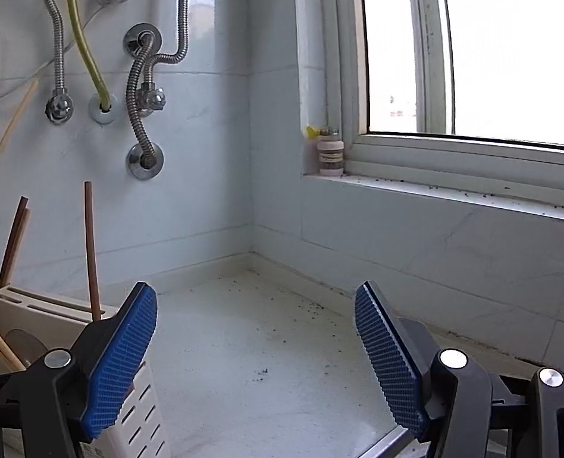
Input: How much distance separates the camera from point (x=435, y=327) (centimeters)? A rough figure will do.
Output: 45 cm
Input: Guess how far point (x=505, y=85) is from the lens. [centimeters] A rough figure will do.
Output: 43 cm
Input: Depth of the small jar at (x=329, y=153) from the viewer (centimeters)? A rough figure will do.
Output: 58 cm
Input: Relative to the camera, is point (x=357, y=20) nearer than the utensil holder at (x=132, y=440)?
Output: No
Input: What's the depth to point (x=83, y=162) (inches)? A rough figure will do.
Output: 20 in
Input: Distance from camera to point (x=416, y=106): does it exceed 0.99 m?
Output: No
